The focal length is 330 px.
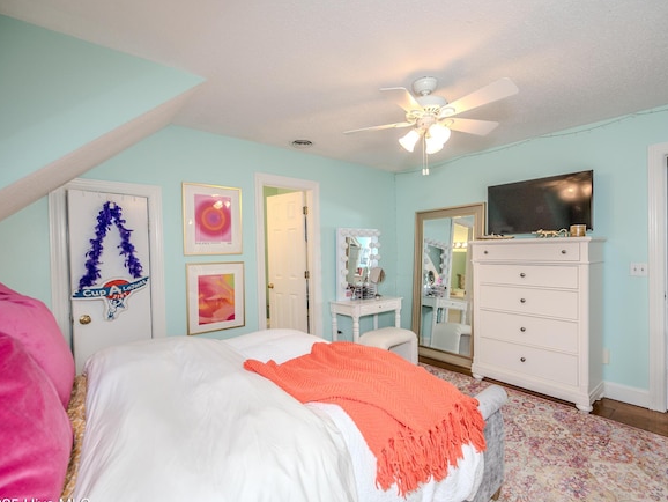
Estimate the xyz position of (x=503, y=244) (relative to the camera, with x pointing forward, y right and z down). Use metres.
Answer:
(3.04, 1.61, -0.06)

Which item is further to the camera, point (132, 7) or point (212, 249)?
point (212, 249)

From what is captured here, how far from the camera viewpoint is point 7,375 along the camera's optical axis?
74 cm

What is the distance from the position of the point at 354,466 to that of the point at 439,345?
3.15m

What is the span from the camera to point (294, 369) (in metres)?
1.59

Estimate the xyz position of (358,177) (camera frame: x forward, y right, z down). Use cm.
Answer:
(414, 32, -93)

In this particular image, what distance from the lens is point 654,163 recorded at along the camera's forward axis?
254 cm

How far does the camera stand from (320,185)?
12.4 feet

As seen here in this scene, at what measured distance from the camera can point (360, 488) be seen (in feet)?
3.54

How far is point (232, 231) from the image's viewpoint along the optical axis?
10.2 feet

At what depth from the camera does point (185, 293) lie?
2.84 meters

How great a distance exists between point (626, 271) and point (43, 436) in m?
3.72

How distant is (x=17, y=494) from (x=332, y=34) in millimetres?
1932

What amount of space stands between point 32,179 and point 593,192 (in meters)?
3.97

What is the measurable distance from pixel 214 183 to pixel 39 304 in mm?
1795

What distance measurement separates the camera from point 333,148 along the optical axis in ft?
11.3

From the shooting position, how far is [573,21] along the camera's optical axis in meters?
1.53

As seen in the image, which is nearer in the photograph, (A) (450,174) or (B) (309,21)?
(B) (309,21)

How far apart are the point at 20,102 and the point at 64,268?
127 centimetres

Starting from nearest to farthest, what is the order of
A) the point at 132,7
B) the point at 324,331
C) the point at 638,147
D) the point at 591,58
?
the point at 132,7 → the point at 591,58 → the point at 638,147 → the point at 324,331

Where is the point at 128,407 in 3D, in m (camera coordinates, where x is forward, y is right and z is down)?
(1.12, -0.70, 0.53)

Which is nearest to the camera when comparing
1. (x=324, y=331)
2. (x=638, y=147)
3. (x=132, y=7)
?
(x=132, y=7)

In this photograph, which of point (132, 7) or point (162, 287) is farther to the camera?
point (162, 287)
